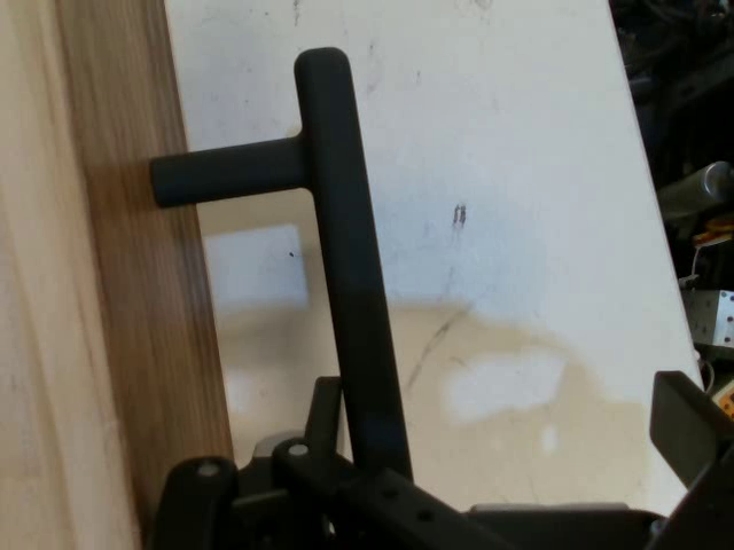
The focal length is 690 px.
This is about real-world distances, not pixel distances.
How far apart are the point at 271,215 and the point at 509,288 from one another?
9.0cm

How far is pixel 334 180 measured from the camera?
0.159 m

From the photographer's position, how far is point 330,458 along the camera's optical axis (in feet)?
0.418

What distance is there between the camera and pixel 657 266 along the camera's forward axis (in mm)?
252

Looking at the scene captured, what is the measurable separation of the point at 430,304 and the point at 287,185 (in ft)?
0.318

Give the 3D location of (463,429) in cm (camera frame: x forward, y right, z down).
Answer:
(25.1, 3.5, 5.6)

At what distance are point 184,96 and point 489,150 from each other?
0.112m

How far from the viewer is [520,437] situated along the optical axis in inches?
9.91

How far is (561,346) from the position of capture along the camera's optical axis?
0.252 meters

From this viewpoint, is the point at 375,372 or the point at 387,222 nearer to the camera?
the point at 375,372

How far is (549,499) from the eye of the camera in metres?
0.252

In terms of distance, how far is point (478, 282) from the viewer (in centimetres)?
25.2

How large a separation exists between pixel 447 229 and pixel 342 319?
0.102 meters

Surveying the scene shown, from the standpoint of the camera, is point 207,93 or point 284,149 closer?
point 284,149

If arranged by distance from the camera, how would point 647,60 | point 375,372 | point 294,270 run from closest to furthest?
point 375,372
point 294,270
point 647,60

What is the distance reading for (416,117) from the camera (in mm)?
252

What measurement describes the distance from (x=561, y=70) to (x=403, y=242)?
8.5 centimetres

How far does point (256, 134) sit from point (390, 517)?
177mm

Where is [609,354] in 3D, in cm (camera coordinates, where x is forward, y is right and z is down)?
(25.2, 8.7, 2.9)

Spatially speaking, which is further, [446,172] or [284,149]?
[446,172]

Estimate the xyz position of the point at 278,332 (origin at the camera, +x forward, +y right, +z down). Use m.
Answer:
(0.250, -0.032, 0.021)

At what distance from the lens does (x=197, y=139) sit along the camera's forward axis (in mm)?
250

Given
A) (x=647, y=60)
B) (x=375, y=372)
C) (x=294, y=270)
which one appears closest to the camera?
(x=375, y=372)
